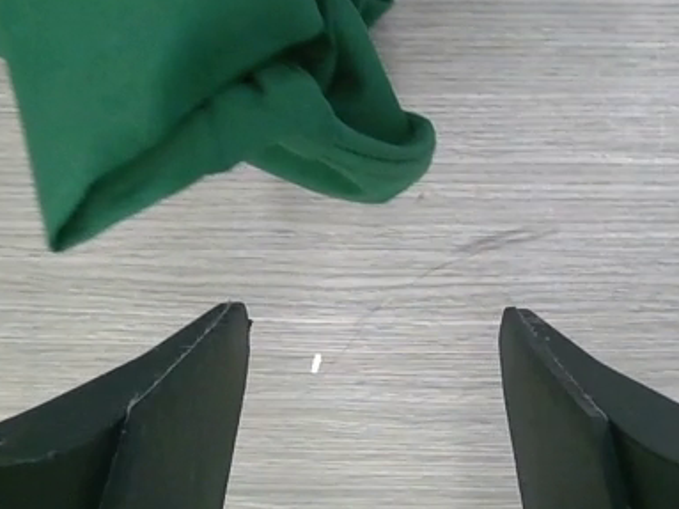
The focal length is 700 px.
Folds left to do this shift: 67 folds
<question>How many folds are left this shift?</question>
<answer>There are 67 folds left this shift.</answer>
<question>Tell me how far into the scene the spot at [169, 27] sits, measured from the camera. Round it. Spell it out.</question>
<answer>fifteen centimetres</answer>
<question>Camera distance of the point at [405, 442]? Round it. Spell it out.</question>
<answer>twenty-nine centimetres</answer>
<question>How distant is the spot at [169, 27] from the point at [465, 424]? Round it. Spell it out.</question>
<answer>twenty centimetres</answer>
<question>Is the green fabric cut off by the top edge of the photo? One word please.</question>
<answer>Yes</answer>
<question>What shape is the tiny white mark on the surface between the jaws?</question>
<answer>It's a short, narrow rectangle.</answer>
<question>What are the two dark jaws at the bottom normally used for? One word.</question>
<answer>Gripping</answer>
